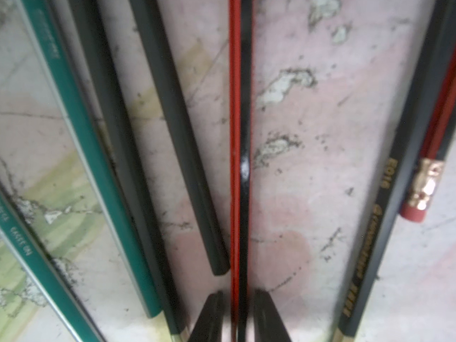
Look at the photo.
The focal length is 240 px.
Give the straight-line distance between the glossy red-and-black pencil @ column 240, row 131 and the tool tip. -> Roughly 2.6 inches.
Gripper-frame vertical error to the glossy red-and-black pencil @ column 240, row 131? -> 2.6 inches up.
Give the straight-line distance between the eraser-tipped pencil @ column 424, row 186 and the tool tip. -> Roughly 3.0 inches.
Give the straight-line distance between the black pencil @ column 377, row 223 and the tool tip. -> Roughly 2.4 inches.
